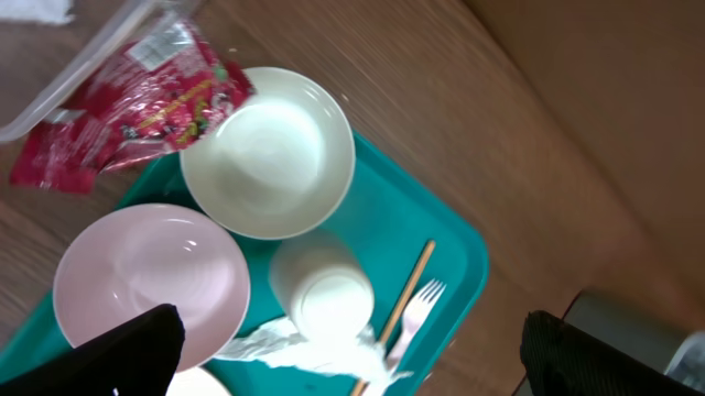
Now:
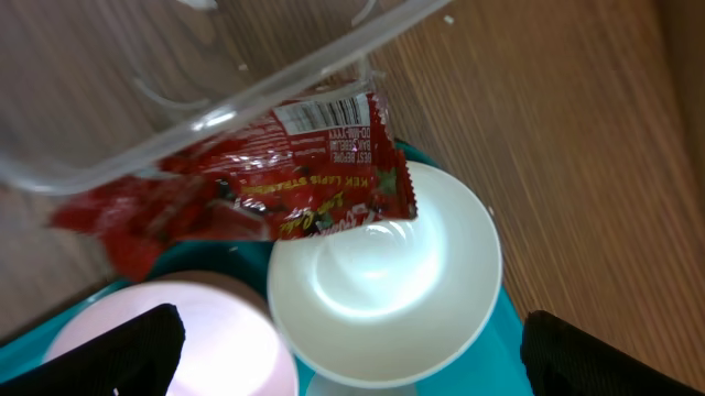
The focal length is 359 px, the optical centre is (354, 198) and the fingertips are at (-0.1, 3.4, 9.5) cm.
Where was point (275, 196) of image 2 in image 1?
[163, 121]
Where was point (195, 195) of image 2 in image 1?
[108, 139]
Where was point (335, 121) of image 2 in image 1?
[173, 49]
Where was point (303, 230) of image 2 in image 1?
[193, 136]
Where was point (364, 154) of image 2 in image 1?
[199, 62]
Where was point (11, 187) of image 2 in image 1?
out of view
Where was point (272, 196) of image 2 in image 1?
[161, 122]
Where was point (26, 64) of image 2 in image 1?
out of view
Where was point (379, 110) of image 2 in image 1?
[193, 28]
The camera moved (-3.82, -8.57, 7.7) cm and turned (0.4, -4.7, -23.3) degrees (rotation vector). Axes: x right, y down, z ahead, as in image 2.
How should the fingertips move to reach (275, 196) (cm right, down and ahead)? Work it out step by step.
In image 1: (163, 121)
Lens distortion: small
Without the rotation = (163, 121) rotated by (-0.4, 4.7, 23.3) degrees = (242, 65)
Parallax in y = 65 - 196 = -131 px
Pixels from centre = 65 - 198 = -133 px
Depth = (focal length · move down - pixels from centre · move ahead) / parallax = (359 · (-8.57) - (-133) · 7.7) / (-131) = (-3076.63 - (-1024.1)) / (-131) = -2052.53 / (-131) = 15.7 cm
Right of the camera = (x - centre x) · depth / focal length = (275 - 354) · 15.7 / 359 = -3.5 cm
Down from the camera = (y - centre y) · depth / focal length = (196 - 198) · 15.7 / 359 = -0.1 cm
From the fingertips = (right, down, depth) - fingertips = (-3.5, -0.1, 15.7) - (-0.1, 3.4, 9.5) = (-3.4, -3.5, 6.2) cm
Between the fingers? no
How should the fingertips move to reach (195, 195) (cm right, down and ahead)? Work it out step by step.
In image 1: (108, 139)
Lens distortion: small
Without the rotation = (108, 139) rotated by (-0.4, 4.7, 23.3) degrees = (189, 62)
Parallax in y = 62 - 195 = -133 px
Pixels from centre = 62 - 198 = -136 px
Depth = (focal length · move down - pixels from centre · move ahead) / parallax = (359 · (-8.57) - (-136) · 7.7) / (-133) = (-3076.63 - (-1047.2)) / (-133) = -2029.43 / (-133) = 15.3 cm
Right of the camera = (x - centre x) · depth / focal length = (195 - 354) · 15.3 / 359 = -6.8 cm
Down from the camera = (y - centre y) · depth / focal length = (195 - 198) · 15.3 / 359 = -0.1 cm
From the fingertips = (right, down, depth) - fingertips = (-6.8, -0.1, 15.3) - (-0.1, 3.4, 9.5) = (-6.7, -3.5, 5.8) cm
Between the fingers? no
